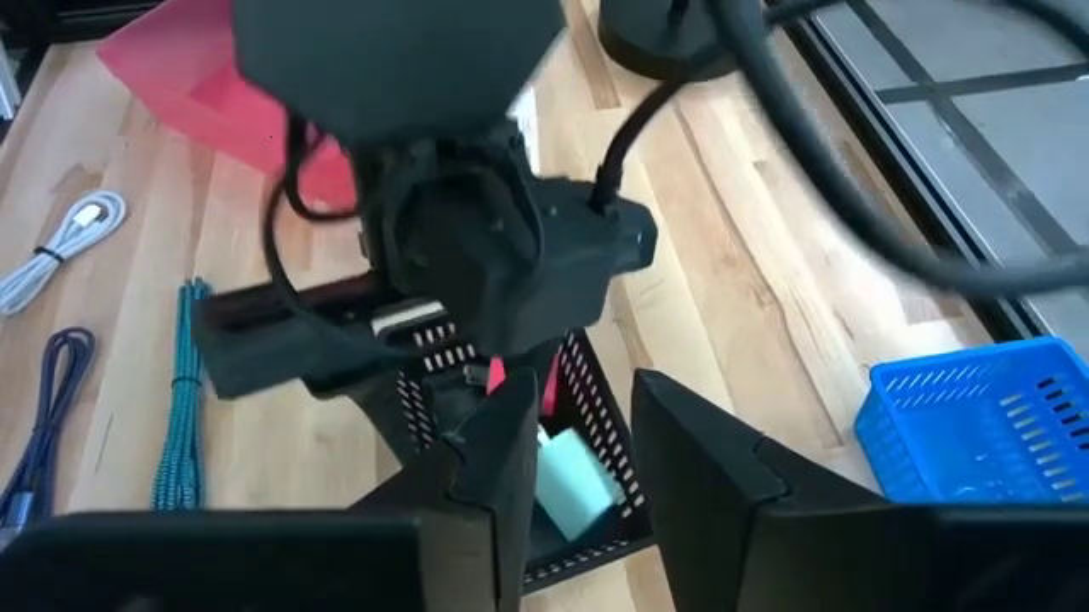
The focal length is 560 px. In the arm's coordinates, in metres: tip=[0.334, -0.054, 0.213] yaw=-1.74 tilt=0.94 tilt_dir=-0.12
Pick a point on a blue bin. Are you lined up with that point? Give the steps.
Blue bin: pixel (974, 415)
Spot straight below the gripper: (589, 553)
Error right in the picture: about 0.240 m
Error up in the picture: about 0.084 m
Picture right, in the arm's axes = (cos(yaw), sin(yaw)) = (cos(-1.74), sin(-1.74)) = (-0.168, -0.986)
Picture up, in the arm's axes = (-sin(yaw), cos(yaw)) = (0.986, -0.168)
Move = error right * picture right + error up * picture up = 0.240 * (-0.168, -0.986) + 0.084 * (0.986, -0.168) = (0.043, -0.251) m
Goal = tip + move = (0.334, -0.054) + (0.043, -0.251) = (0.377, -0.305) m
Distance to move = sqrt(0.043^2 + (-0.251)^2) = 0.255 m
Lined up (within 0.02 m)? 0.255 >= 0.02, so no
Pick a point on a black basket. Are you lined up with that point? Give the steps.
Black basket: pixel (433, 376)
Spot straight below the gripper: (589, 553)
Error right in the picture: about -0.096 m
Error up in the picture: about 0.110 m
Picture right, in the arm's axes = (cos(yaw), sin(yaw)) = (cos(-1.74), sin(-1.74)) = (-0.168, -0.986)
Picture up, in the arm's axes = (-sin(yaw), cos(yaw)) = (0.986, -0.168)
Move = error right * picture right + error up * picture up = -0.096 * (-0.168, -0.986) + 0.110 * (0.986, -0.168) = (0.125, 0.076) m
Goal = tip + move = (0.334, -0.054) + (0.125, 0.076) = (0.459, 0.022) m
Distance to move = sqrt(0.125^2 + 0.076^2) = 0.146 m
Lined up (within 0.02 m)? 0.146 >= 0.02, so no
